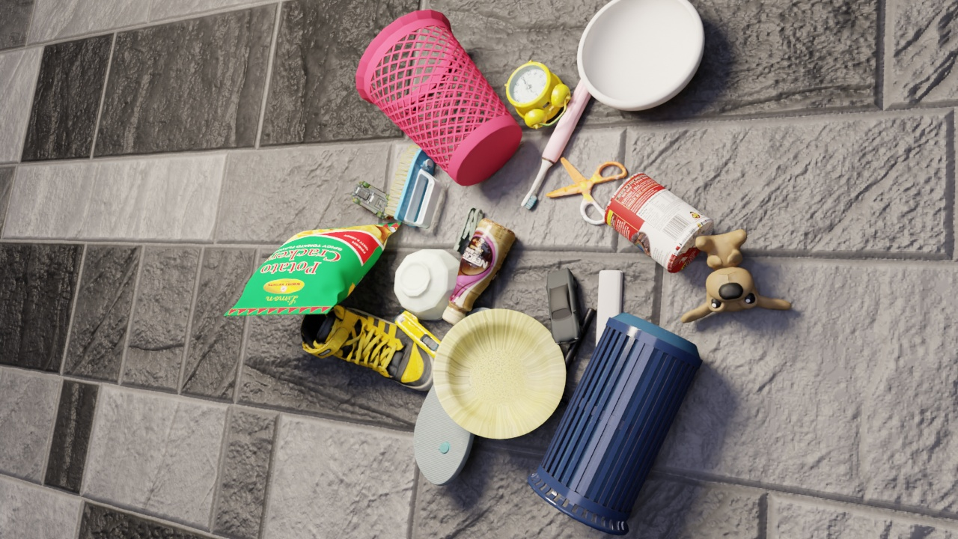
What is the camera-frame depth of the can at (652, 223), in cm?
92.1
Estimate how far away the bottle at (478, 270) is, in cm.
104.2
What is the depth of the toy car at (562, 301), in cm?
97.7
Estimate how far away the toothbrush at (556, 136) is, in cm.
104.1
